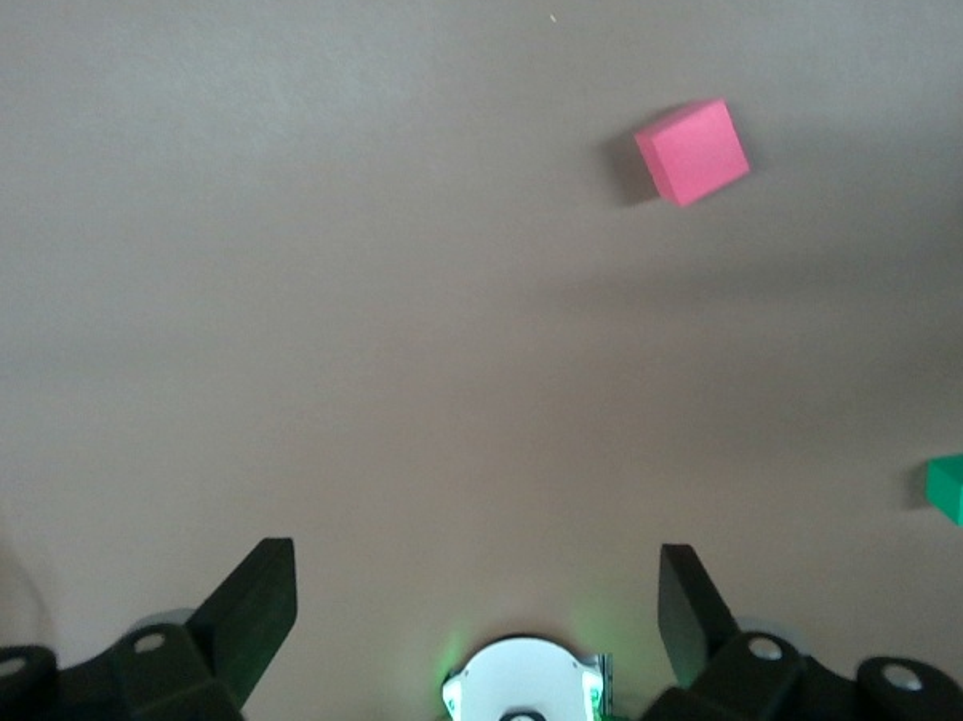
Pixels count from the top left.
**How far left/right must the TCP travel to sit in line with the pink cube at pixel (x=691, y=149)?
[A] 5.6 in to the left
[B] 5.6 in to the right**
B

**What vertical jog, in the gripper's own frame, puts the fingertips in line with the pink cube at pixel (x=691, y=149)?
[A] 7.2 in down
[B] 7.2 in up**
B

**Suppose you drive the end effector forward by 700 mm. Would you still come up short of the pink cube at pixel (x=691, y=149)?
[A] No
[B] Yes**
A

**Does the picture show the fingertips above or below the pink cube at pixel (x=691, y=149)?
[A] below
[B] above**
A

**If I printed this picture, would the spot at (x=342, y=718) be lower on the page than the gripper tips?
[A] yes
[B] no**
A

